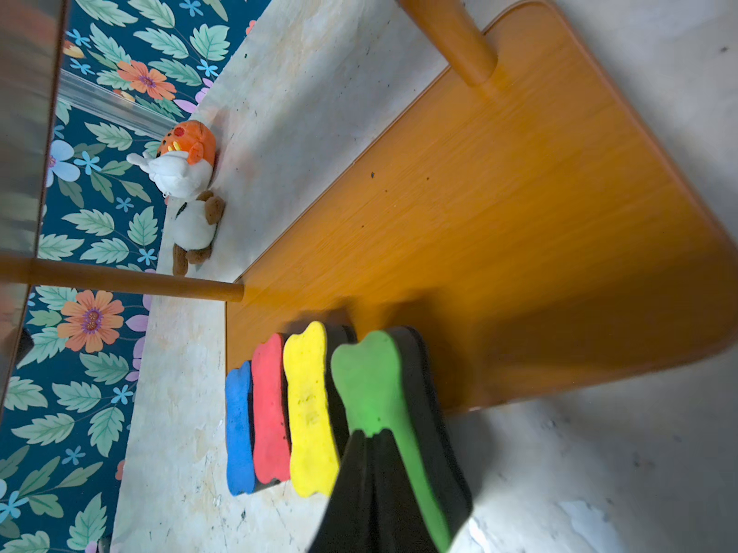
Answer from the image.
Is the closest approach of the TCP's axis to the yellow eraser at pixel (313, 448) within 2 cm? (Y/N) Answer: N
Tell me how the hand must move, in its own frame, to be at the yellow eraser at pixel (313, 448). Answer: left by 2.3 cm, then down by 4.1 cm, then forward by 2.8 cm
